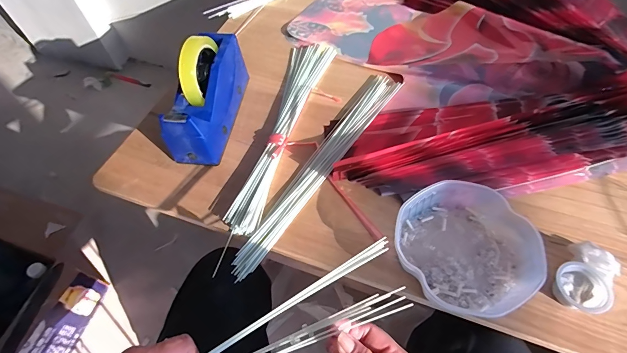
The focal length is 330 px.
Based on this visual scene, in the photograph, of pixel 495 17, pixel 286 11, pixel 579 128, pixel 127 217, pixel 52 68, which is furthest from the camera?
pixel 52 68

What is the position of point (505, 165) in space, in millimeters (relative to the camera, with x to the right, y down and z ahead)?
(267, -15, 458)

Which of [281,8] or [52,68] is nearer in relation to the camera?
[281,8]

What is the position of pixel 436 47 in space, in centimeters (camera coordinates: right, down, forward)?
(22.7, -23.8, 61.2)

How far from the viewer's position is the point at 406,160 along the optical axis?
1.500ft

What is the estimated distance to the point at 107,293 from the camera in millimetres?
916

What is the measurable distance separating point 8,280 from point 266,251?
783mm

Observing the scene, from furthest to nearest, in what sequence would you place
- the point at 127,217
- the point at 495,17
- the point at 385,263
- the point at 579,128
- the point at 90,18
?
the point at 90,18 > the point at 127,217 > the point at 495,17 > the point at 579,128 > the point at 385,263

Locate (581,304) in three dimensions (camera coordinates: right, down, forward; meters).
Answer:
(0.299, 0.143, 0.369)

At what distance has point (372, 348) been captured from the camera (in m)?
0.30

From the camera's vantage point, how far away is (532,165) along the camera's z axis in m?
0.46

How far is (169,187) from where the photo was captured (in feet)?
1.61

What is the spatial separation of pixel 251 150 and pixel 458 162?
1.000 ft

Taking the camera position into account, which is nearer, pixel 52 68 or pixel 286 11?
pixel 286 11

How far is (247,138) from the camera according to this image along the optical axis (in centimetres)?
53.1

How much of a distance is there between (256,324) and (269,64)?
1.569ft

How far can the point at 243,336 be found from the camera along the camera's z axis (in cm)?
29.3

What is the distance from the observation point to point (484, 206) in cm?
43.4

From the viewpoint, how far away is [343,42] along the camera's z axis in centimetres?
65.5

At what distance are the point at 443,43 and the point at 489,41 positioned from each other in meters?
0.08

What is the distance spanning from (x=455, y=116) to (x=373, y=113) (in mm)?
125

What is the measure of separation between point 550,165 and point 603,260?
13.7cm

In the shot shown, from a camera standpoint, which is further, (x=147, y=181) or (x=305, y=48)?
(x=305, y=48)
